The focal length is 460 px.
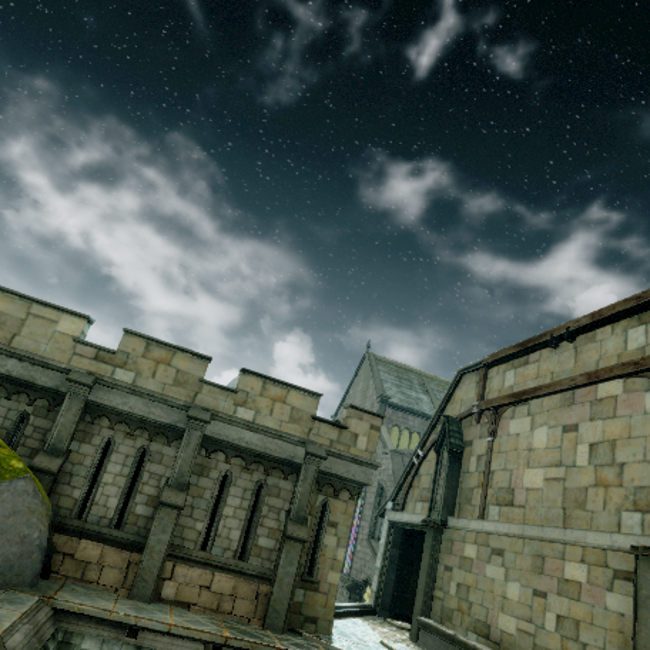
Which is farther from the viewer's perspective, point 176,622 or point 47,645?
point 176,622

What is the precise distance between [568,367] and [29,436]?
1505cm

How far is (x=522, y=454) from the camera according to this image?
14.0 meters

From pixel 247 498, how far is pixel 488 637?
7.60 metres

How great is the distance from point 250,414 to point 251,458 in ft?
4.19

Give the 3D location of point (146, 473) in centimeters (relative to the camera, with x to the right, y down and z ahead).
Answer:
(-487, 408, 1167)

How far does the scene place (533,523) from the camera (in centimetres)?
1254

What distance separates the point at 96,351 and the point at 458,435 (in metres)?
12.8

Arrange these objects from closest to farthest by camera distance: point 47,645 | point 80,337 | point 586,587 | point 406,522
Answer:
point 47,645, point 586,587, point 80,337, point 406,522

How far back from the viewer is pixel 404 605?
18.5m

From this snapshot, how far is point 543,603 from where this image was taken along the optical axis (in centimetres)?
1087

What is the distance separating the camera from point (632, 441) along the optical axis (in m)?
11.0

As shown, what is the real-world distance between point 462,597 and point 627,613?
5.32m

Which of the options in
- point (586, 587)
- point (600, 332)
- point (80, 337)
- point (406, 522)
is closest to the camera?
point (586, 587)

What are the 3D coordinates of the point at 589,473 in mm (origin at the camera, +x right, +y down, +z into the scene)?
(6612, 3830, 11639)

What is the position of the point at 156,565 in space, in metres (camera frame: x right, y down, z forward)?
(-4.25, 6.07, 10.57)

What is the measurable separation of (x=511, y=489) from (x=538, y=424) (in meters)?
2.15

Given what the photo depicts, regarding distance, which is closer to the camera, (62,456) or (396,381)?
(62,456)

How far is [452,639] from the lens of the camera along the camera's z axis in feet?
40.7

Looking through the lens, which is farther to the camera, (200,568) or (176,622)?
(200,568)

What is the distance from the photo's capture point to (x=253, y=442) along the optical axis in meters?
12.7

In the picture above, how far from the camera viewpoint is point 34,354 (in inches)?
451

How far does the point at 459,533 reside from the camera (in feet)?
48.1
